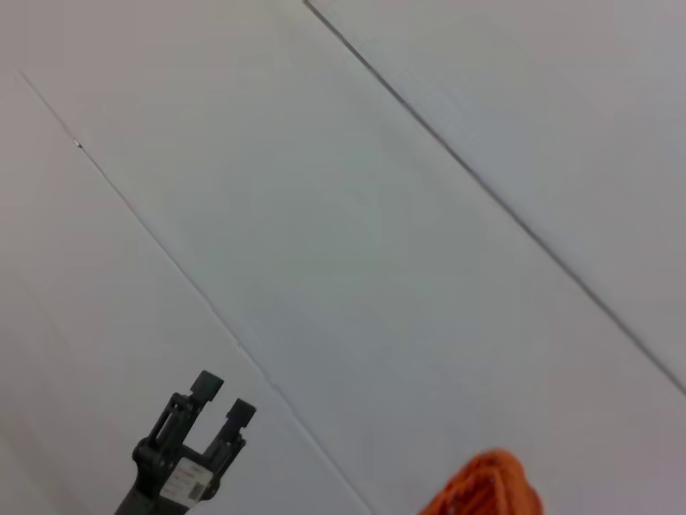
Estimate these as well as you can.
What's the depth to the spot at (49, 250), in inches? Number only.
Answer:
35.4
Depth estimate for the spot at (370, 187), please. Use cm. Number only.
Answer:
61.2
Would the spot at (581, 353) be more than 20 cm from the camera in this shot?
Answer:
yes
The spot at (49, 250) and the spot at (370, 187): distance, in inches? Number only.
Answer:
20.6
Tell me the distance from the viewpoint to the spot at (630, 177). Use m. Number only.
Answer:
0.490
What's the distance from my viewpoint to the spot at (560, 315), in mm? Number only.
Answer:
541
